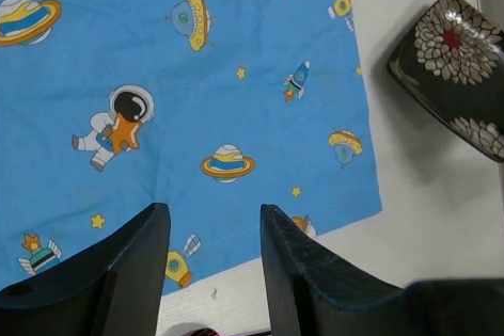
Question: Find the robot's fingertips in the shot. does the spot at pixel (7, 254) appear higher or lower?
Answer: lower

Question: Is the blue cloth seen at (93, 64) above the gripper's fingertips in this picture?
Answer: yes

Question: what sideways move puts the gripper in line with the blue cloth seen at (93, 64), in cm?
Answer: left 10.4 cm

